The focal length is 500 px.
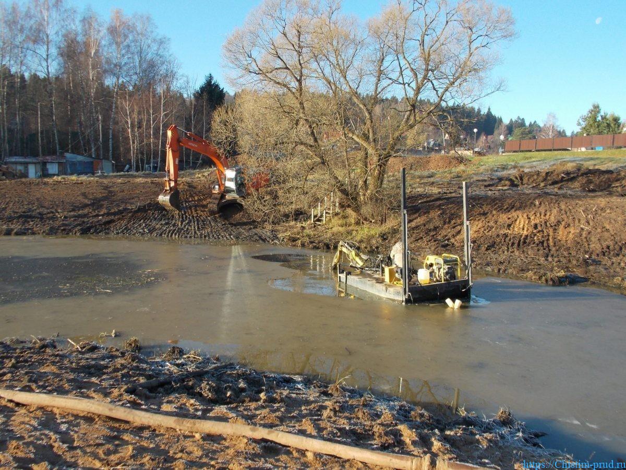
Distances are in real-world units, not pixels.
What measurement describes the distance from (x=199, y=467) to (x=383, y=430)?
6.42 feet

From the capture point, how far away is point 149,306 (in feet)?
37.1

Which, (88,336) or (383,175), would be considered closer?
(88,336)

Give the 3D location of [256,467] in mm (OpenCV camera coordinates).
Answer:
(-444, 1842, 3936)

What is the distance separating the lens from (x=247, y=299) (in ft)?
40.0

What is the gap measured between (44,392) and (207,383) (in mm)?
1821

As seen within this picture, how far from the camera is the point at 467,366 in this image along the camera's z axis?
26.8 feet

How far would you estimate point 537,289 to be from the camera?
542 inches

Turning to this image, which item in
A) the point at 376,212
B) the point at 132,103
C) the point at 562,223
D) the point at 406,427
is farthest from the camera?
the point at 132,103

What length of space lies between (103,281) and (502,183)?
22.5 metres

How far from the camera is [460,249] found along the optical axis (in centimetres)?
1895

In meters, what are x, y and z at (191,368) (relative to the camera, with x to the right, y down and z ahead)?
(-1.72, 1.90, 7.05)

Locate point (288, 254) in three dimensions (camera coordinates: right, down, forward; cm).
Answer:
(-97, 77, 1945)

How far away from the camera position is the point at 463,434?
5.35 metres

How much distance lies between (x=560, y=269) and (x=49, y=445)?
49.7 feet

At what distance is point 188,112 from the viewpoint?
53375mm

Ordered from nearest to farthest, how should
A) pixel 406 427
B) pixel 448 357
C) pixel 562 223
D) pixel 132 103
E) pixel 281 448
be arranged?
pixel 281 448
pixel 406 427
pixel 448 357
pixel 562 223
pixel 132 103

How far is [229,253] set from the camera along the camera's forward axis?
1933cm

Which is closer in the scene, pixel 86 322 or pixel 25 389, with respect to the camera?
pixel 25 389

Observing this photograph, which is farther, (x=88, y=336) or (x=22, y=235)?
(x=22, y=235)

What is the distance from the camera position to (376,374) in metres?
7.74

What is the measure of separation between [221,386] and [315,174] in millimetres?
17912

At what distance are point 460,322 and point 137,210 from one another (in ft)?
65.8
